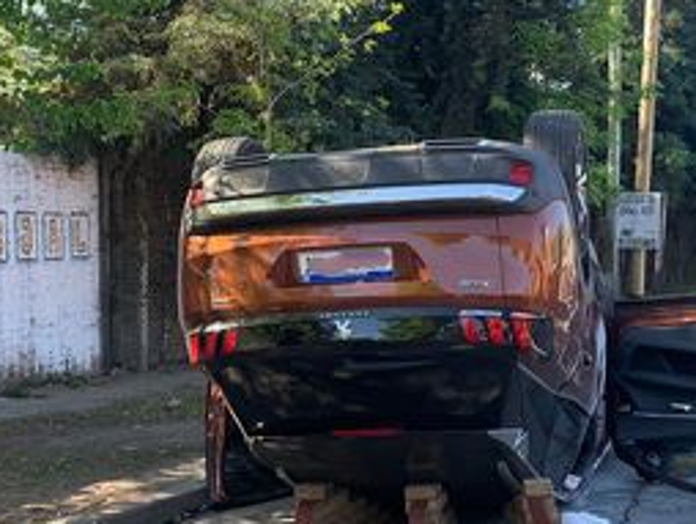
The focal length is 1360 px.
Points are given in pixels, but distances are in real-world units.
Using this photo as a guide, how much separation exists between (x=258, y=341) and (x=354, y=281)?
1.63 feet

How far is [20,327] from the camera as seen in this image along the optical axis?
1306cm

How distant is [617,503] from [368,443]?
7.36 ft

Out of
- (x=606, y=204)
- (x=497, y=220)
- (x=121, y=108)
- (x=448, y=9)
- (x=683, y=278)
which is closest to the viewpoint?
(x=497, y=220)

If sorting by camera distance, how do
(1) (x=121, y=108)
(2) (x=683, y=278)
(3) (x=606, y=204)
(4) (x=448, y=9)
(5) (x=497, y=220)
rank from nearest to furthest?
(5) (x=497, y=220) → (1) (x=121, y=108) → (4) (x=448, y=9) → (3) (x=606, y=204) → (2) (x=683, y=278)

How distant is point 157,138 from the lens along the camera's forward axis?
14272mm

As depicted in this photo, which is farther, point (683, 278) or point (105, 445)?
point (683, 278)

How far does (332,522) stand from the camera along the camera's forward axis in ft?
21.7

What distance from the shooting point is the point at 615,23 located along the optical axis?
60.8 feet

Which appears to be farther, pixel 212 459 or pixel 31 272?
pixel 31 272

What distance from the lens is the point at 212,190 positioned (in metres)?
6.02

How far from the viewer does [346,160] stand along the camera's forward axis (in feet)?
19.2

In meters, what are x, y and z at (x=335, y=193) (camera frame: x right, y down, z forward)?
(-0.05, -0.29, 5.75)

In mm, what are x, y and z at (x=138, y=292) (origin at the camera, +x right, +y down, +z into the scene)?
(-2270, 329, 14899)

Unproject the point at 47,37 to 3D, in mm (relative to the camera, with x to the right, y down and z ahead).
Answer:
(-1866, -1399, 8606)

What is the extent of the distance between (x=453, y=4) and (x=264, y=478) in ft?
37.1

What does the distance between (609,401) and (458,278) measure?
2.95 meters

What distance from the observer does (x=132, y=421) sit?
36.2ft

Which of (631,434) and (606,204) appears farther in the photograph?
(606,204)

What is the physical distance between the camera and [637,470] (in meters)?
8.13

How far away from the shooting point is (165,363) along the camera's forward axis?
1531 centimetres

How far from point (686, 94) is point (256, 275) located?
2314 cm

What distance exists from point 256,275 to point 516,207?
1.15 metres
